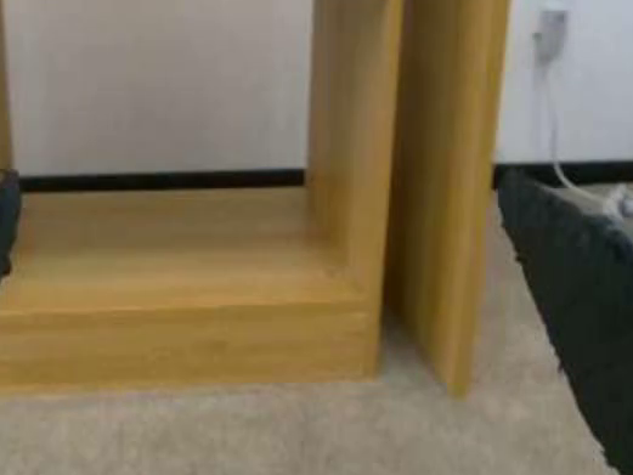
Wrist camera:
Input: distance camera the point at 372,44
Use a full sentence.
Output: The camera is separated from the point at 372,44 by 72.0 centimeters.
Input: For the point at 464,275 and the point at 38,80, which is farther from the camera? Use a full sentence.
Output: When the point at 464,275 and the point at 38,80 are compared by camera distance, the farther is the point at 38,80.
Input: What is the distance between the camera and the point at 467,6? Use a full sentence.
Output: The camera sees the point at 467,6 at a depth of 68.5 centimeters.
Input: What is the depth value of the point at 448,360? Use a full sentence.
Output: Along the camera's viewing axis, the point at 448,360 is 77.9 centimeters out.
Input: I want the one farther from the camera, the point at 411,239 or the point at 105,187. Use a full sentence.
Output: Between the point at 411,239 and the point at 105,187, the more distant from the lens is the point at 105,187.
